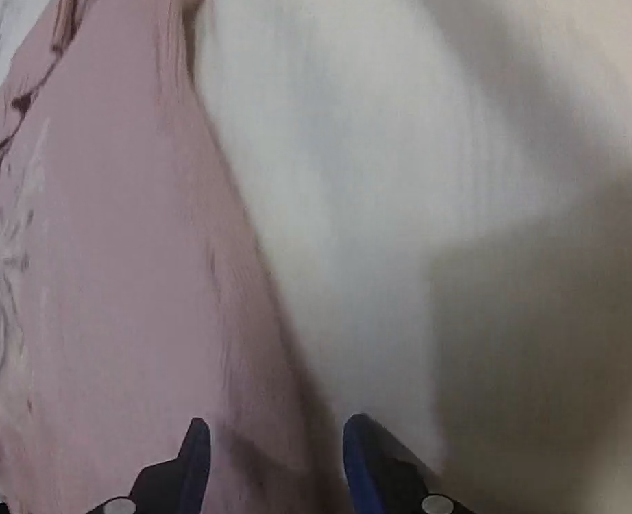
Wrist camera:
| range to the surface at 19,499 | 10.6 inches |
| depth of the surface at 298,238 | 4.3 inches |
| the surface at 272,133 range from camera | 4.5 inches |
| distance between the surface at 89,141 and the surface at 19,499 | 13.0 inches |
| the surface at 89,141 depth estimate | 7.1 inches |
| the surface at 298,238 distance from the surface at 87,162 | 5.2 inches |
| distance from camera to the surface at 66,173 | 7.7 inches |
